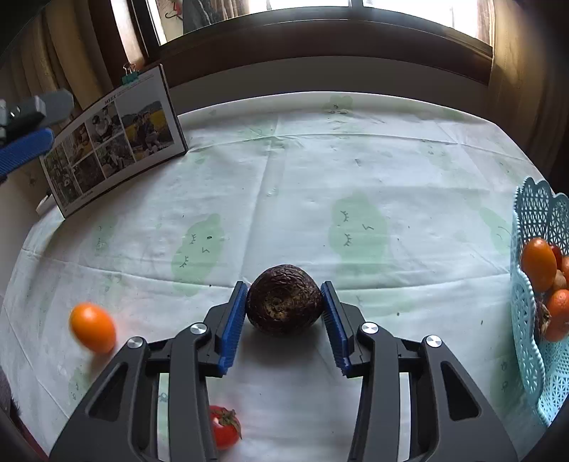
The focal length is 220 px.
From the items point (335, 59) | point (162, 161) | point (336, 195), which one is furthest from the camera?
point (335, 59)

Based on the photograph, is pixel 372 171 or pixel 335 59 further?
pixel 335 59

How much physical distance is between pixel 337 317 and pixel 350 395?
51 millimetres

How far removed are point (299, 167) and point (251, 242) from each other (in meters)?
0.092

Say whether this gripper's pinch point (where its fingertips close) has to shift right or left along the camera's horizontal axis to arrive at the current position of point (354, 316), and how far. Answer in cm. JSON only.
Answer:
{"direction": "right", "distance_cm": 3.1}

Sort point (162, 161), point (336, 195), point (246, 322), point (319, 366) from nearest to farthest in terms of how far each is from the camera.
point (319, 366), point (246, 322), point (336, 195), point (162, 161)

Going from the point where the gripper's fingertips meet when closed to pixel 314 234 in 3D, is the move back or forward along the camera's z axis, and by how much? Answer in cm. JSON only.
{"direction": "forward", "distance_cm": 2.6}

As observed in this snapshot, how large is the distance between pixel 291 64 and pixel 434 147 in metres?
0.463

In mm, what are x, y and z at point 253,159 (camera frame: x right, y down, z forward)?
(-31, -81, 227)

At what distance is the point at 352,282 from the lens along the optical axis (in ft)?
0.423

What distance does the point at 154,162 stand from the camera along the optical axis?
0.875 ft

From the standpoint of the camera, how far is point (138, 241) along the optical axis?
0.181 metres

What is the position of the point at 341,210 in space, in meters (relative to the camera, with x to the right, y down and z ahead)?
(0.046, -0.018, 0.165)

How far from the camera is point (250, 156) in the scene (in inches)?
9.07

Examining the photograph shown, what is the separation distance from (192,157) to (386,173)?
230 mm

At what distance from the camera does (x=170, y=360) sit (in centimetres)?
6.3

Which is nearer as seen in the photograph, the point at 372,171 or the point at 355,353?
the point at 355,353

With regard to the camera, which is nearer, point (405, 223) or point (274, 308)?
point (274, 308)

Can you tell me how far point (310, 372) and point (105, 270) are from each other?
0.209 meters

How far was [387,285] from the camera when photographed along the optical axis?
12.3 centimetres

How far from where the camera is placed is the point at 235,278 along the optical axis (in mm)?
144

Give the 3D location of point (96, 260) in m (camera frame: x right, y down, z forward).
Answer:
(-0.205, 0.030, 0.176)

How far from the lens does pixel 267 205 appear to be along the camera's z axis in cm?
18.1

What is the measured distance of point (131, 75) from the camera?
0.187 metres

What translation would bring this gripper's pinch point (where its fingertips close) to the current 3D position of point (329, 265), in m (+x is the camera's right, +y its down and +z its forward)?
(0.030, -0.016, 0.010)

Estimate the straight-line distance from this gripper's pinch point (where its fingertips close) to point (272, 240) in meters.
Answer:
0.044

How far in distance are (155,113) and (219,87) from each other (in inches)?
15.39
